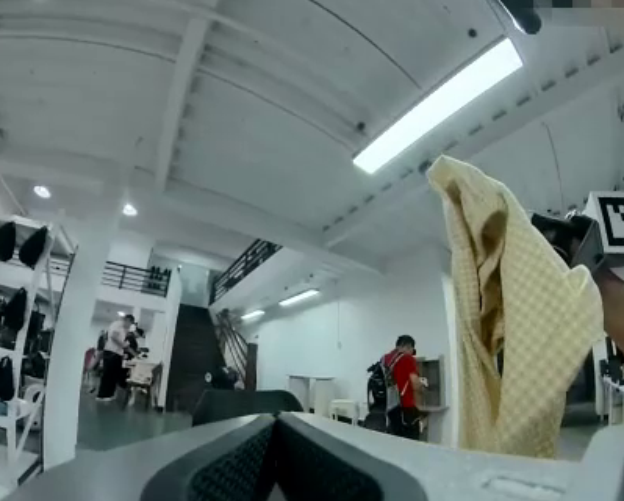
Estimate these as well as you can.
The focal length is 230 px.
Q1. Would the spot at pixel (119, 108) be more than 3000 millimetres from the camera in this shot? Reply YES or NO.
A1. NO.

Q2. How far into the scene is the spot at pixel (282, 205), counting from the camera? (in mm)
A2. Around 2709 millimetres.

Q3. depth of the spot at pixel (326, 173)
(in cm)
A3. Estimated at 227.6 centimetres.

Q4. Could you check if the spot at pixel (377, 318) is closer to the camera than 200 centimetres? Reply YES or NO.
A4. NO.

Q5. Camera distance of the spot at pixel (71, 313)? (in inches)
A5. I'd say 47.9 inches.

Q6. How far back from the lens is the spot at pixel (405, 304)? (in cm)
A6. The camera is 323.9 centimetres from the spot at pixel (405, 304).

